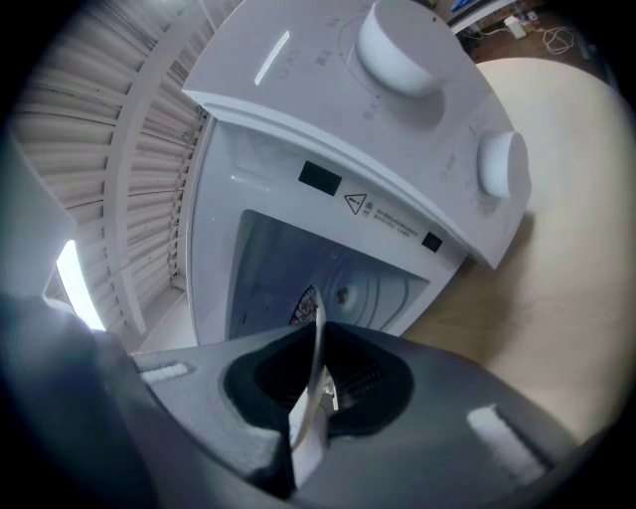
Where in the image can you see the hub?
(343, 295)

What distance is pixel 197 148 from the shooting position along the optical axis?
1825mm

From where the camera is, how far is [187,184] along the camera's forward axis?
6.624ft

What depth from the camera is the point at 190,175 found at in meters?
1.978
